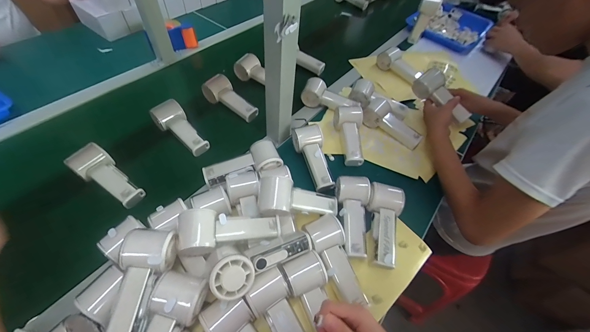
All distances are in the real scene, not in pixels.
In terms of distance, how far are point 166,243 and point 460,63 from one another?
1.219 m

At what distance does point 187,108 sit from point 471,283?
104.2 cm

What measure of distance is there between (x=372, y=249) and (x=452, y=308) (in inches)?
42.12

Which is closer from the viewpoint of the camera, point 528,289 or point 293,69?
point 293,69

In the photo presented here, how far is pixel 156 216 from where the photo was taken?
0.396 meters

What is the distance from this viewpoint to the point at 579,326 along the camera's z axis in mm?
912

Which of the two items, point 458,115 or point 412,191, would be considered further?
point 458,115

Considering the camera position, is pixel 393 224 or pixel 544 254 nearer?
pixel 393 224

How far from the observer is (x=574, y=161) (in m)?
0.316

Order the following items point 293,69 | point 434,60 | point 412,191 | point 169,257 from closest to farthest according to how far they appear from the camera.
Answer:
point 169,257, point 293,69, point 412,191, point 434,60

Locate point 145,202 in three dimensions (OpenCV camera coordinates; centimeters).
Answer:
(-41.1, 10.1, 68.2)

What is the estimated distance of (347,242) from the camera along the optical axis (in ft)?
1.403

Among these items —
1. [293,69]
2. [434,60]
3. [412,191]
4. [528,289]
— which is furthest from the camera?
[528,289]

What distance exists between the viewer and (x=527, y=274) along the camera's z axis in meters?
0.952

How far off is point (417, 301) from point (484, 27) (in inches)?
45.83

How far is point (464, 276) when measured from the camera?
0.726 m

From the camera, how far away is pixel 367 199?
46.3cm

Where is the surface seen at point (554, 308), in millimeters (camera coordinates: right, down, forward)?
(981, 538, 935)

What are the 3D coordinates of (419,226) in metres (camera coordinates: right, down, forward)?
(0.280, 0.135, 0.555)

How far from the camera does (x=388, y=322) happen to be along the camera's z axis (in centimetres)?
127.7

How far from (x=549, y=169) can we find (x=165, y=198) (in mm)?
806

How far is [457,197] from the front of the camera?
1.631 ft

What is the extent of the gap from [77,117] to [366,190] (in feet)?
2.468
